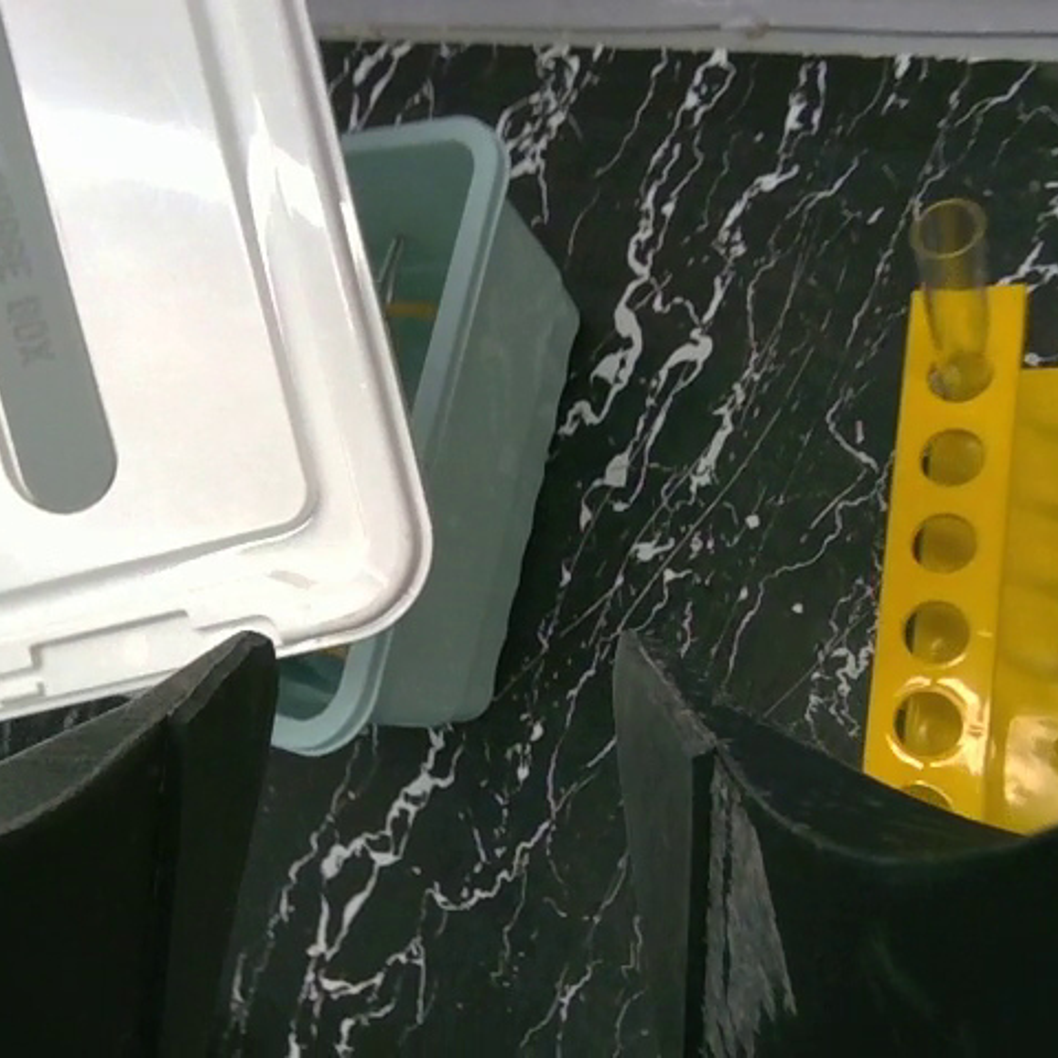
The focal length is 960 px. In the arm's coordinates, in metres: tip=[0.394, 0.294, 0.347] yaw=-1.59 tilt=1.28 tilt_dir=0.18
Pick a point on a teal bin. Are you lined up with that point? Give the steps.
Teal bin: pixel (483, 351)
Going straight down, the gripper lands at: (861, 796)
Error right in the image: about -0.118 m
Error up in the image: about 0.196 m
Image right, in the arm's axes = (cos(yaw), sin(yaw)) = (cos(-1.59), sin(-1.59)) = (-0.019, -1.000)
Image up, in the arm's axes = (-sin(yaw), cos(yaw)) = (1.000, -0.019)
Move = error right * image right + error up * image up = -0.118 * (-0.019, -1.000) + 0.196 * (1.000, -0.019) = (0.198, 0.114) m
Goal = tip + move = (0.394, 0.294) + (0.198, 0.114) = (0.592, 0.408) m
Length of the move = sqrt(0.198^2 + 0.114^2) = 0.228 m
Lined up (within 0.02 m)? 0.228 >= 0.02, so no
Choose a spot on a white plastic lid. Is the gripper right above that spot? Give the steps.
White plastic lid: pixel (9, 197)
Going straight down, the gripper lands at: (861, 796)
Error right in the image: about -0.170 m
Error up in the image: about 0.168 m
Image right, in the arm's axes = (cos(yaw), sin(yaw)) = (cos(-1.59), sin(-1.59)) = (-0.019, -1.000)
Image up, in the arm's axes = (-sin(yaw), cos(yaw)) = (1.000, -0.019)
Move = error right * image right + error up * image up = -0.170 * (-0.019, -1.000) + 0.168 * (1.000, -0.019) = (0.171, 0.167) m
Goal = tip + move = (0.394, 0.294) + (0.171, 0.167) = (0.565, 0.461) m
Length of the move = sqrt(0.171^2 + 0.167^2) = 0.239 m
Lined up (within 0.02 m)? 0.239 >= 0.02, so no
